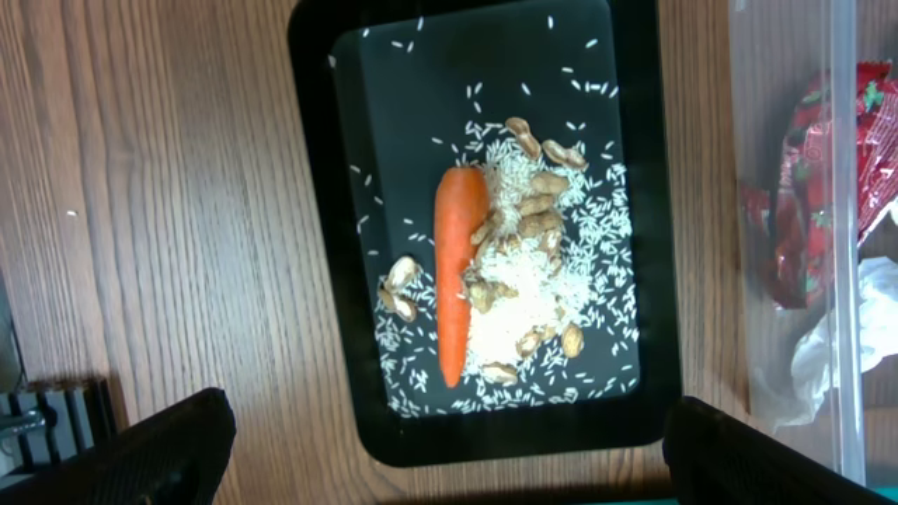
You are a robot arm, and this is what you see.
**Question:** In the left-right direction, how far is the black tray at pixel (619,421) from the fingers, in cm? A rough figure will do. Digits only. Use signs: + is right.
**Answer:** +11

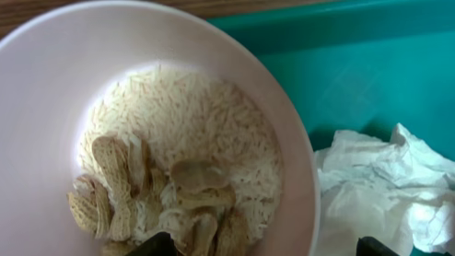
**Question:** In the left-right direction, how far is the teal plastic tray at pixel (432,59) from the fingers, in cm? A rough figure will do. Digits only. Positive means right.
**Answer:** +7

